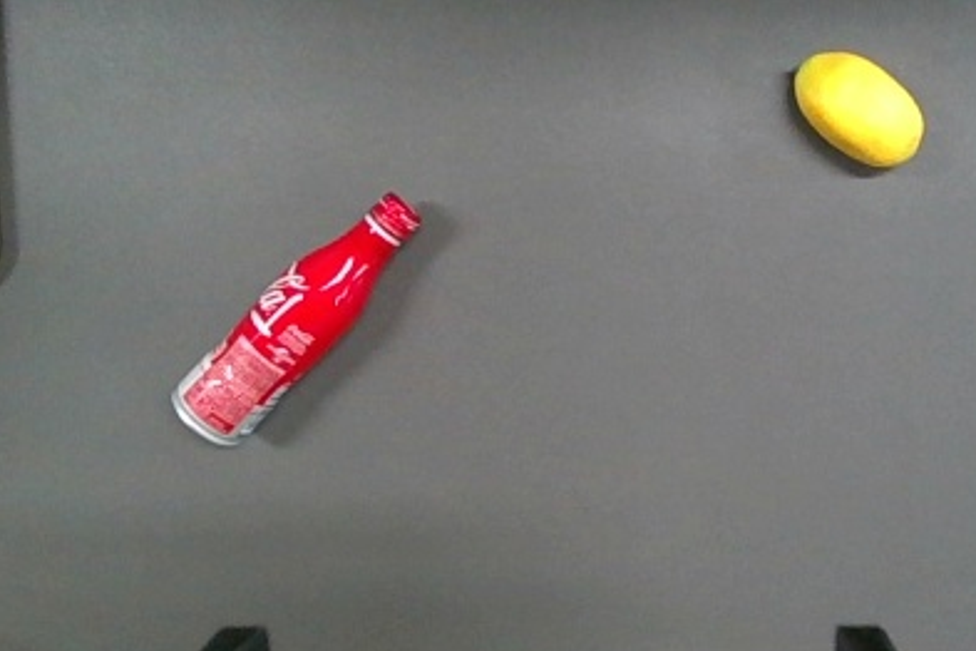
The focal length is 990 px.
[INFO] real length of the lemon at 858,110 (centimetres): 8.2
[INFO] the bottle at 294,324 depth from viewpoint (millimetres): 548
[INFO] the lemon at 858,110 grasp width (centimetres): 5.0
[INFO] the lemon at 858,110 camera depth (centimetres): 53.8
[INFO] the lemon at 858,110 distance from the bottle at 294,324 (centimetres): 33.2
